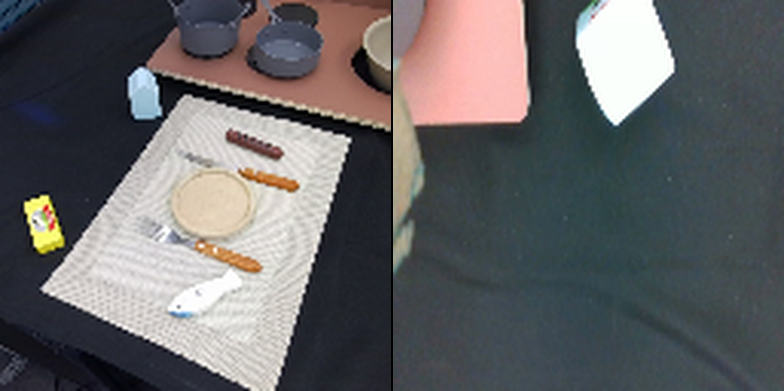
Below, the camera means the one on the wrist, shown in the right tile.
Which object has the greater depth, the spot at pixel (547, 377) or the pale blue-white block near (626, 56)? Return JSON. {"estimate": "spot at pixel (547, 377)"}
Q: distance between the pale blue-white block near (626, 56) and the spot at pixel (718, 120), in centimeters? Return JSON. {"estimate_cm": 10.7}
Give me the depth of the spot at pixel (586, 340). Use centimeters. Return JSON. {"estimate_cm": 36.0}
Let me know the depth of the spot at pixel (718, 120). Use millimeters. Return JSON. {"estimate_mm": 297}
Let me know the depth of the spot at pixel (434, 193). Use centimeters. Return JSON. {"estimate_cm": 30.8}
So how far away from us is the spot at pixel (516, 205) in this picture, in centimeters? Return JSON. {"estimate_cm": 31.4}
